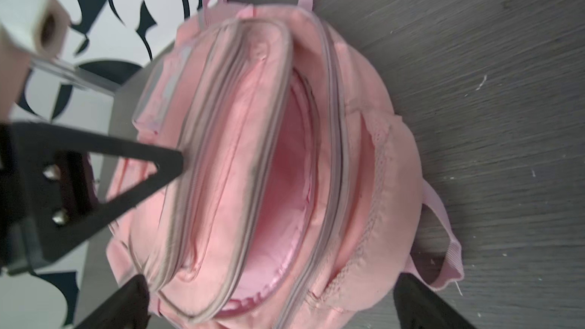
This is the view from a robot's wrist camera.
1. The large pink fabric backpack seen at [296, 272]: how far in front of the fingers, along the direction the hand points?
54 mm.
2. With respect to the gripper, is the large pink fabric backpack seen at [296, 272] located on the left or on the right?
Right.
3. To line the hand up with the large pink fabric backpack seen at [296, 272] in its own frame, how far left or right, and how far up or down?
Right by 15 mm / down by 65 mm.
